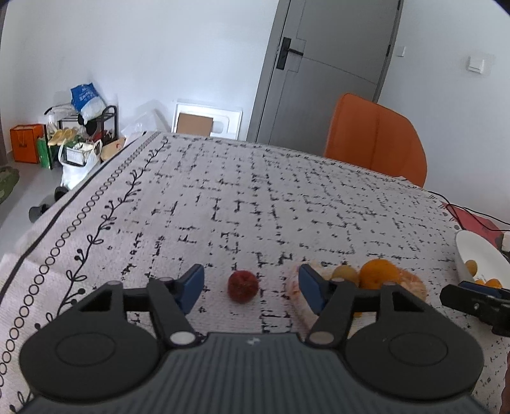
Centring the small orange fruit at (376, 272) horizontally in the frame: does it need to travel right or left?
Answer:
left
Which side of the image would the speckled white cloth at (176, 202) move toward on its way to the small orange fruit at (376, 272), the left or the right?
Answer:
right
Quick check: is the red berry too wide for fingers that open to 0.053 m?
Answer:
No
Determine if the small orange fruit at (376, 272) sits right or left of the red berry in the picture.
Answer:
right
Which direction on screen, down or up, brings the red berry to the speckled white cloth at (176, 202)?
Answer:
up
